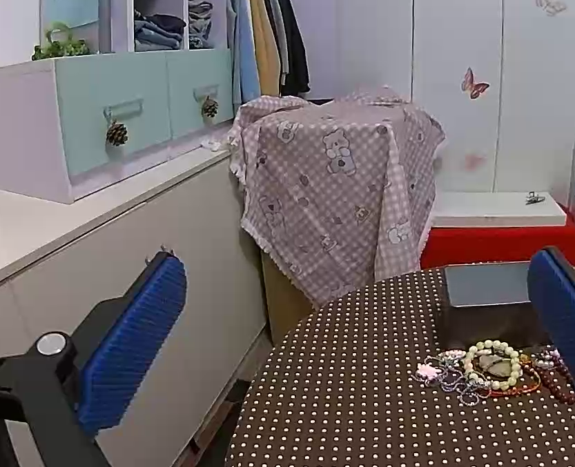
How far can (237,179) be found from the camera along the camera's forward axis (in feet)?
4.12

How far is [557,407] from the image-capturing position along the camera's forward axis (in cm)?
33.6

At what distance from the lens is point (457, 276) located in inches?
19.00

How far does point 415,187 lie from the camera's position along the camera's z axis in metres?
1.50

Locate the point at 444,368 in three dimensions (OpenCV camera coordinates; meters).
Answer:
(0.162, 0.154, 0.430)

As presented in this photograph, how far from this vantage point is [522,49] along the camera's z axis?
4.826ft

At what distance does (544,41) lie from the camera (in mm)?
1421

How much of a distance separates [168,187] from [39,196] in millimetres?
310

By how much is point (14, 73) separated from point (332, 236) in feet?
3.13

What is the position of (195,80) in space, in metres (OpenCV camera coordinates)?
(-0.275, -0.424, 1.149)

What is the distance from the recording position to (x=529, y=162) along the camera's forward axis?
1.66 meters

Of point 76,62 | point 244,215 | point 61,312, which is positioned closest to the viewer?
point 61,312

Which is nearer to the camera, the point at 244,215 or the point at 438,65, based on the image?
the point at 244,215

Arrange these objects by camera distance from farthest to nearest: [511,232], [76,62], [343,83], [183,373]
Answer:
[343,83] → [511,232] → [183,373] → [76,62]

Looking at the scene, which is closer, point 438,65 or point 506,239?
point 506,239

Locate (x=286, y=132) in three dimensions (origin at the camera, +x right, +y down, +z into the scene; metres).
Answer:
(-0.006, -0.290, 1.205)

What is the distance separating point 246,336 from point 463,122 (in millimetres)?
1246

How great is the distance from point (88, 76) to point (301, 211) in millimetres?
721

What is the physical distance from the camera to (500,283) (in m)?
0.45

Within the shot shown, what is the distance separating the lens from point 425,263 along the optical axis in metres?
1.62

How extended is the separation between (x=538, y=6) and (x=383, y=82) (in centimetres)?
77.5

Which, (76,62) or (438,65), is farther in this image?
(438,65)

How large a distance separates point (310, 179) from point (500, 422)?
3.159 ft
